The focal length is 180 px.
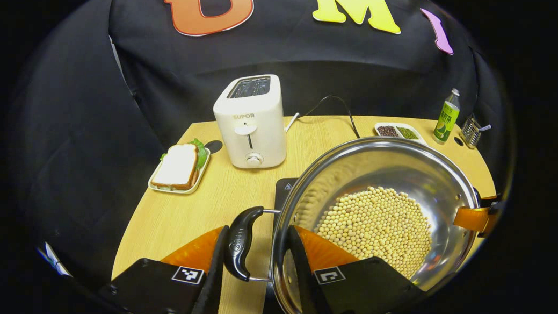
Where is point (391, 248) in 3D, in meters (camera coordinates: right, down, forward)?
(0.141, 0.125, 0.146)

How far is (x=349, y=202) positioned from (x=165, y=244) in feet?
0.964

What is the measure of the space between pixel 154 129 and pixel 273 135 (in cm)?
57.1

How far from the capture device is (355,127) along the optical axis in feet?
1.398

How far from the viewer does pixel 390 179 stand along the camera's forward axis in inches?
8.18

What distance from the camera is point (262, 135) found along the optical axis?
0.936 ft

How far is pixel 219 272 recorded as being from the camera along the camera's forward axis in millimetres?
76

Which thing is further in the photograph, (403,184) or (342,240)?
(403,184)

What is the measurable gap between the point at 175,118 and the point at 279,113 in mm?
477

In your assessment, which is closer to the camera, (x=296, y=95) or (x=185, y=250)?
(x=185, y=250)

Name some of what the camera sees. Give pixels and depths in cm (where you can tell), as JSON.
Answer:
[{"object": "cooktop", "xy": [287, 187]}, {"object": "steel pot", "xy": [378, 174], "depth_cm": 20.9}, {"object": "tray", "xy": [191, 189], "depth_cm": 27.7}, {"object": "white toaster", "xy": [250, 120], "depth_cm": 26.1}]

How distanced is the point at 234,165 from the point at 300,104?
32.6 cm

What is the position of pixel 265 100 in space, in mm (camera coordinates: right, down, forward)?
(-20, -98, 250)

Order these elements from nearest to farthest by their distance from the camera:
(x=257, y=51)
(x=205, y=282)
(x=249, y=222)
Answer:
(x=205, y=282)
(x=249, y=222)
(x=257, y=51)

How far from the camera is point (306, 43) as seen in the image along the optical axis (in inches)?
15.38

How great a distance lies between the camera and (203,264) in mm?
76

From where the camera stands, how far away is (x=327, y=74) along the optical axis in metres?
0.460

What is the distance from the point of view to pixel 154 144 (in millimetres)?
568
